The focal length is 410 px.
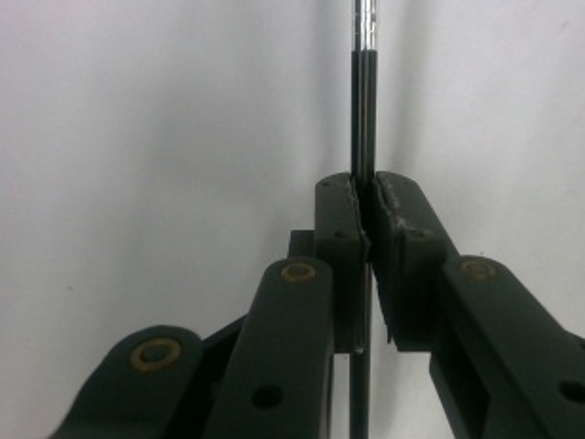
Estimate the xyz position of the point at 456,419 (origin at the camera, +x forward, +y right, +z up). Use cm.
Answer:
(6.7, 2.8, -3.4)

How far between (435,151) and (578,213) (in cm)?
4.8

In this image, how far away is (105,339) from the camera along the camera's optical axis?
0.138 meters

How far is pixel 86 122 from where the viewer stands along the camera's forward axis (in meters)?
0.127

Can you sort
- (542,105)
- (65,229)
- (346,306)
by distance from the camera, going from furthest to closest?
(65,229)
(542,105)
(346,306)

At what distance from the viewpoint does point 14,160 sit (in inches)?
5.16

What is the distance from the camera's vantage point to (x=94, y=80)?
12.4 centimetres

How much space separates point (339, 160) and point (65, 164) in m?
0.081

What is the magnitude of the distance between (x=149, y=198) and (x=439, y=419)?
11.7cm

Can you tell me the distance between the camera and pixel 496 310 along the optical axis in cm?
6.0

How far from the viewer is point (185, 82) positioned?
12.2cm

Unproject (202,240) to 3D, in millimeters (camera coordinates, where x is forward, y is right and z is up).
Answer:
(130, -27, -6)

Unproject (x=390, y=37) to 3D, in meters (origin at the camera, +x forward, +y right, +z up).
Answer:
(0.114, 0.028, 0.051)

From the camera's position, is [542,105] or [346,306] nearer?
[346,306]

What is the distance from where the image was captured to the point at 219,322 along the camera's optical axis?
0.439ft

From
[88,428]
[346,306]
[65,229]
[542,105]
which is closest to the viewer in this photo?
[88,428]

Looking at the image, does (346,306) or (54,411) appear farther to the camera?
(54,411)

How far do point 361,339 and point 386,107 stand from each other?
6.7cm

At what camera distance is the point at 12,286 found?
13.8 cm

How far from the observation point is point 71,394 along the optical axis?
143 millimetres

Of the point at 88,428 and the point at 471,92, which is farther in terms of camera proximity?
the point at 471,92

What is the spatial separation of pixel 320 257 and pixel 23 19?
111 millimetres
